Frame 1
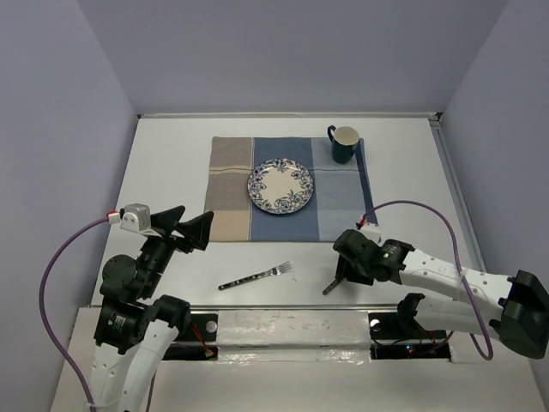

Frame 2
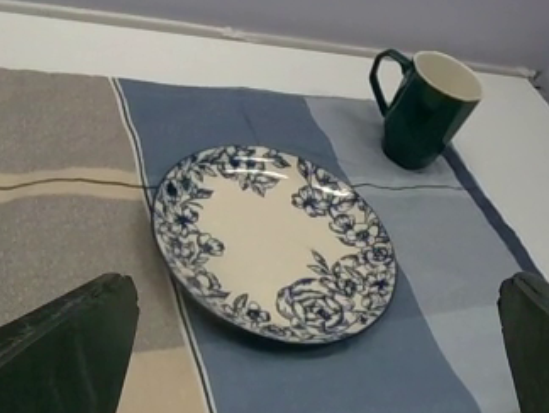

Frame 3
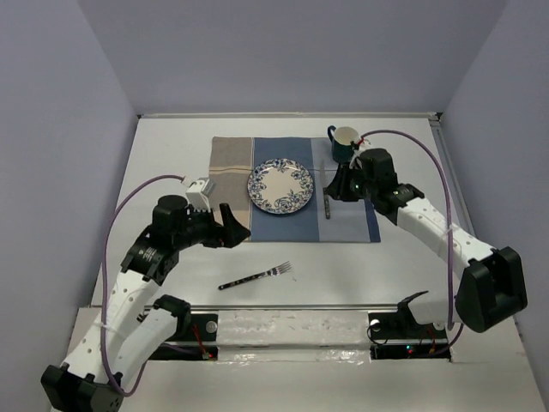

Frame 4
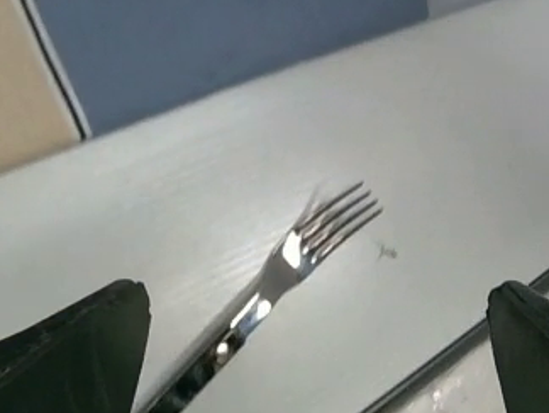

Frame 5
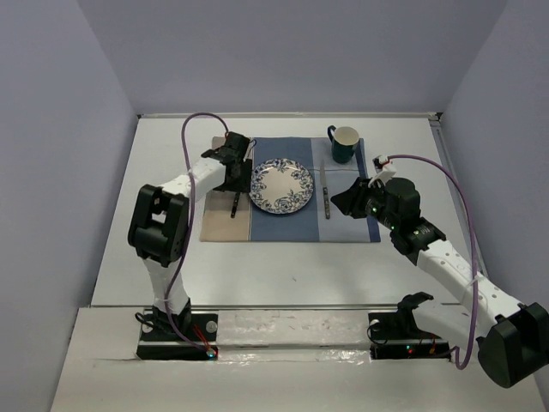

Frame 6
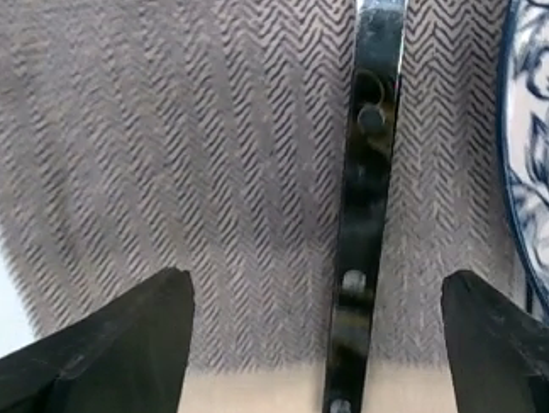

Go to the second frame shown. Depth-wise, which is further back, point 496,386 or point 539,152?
That's point 539,152.
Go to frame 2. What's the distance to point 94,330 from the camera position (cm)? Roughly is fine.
I'd estimate 13 cm.
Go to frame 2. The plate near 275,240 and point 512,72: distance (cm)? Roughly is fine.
roughly 63 cm
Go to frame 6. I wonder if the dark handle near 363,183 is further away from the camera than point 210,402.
nope
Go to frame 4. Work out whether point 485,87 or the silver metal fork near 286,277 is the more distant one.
Probably point 485,87.
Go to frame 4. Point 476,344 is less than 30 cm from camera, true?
nope
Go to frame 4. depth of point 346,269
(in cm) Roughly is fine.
That's 36 cm.
